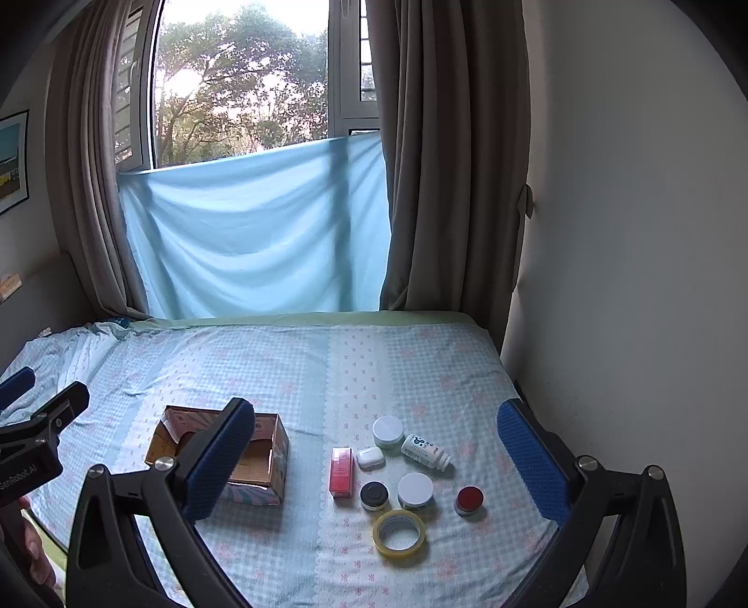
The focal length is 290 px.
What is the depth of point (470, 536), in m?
0.409
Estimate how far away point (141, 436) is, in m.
0.561
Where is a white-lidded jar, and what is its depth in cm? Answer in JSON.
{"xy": [387, 431], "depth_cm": 60.2}
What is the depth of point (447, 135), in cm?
71.7
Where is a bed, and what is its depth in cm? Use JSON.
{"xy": [262, 374], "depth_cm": 79.5}
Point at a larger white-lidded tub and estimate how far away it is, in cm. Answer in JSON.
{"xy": [415, 490], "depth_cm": 47.0}
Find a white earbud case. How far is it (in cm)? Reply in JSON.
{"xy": [371, 458], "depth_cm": 57.0}
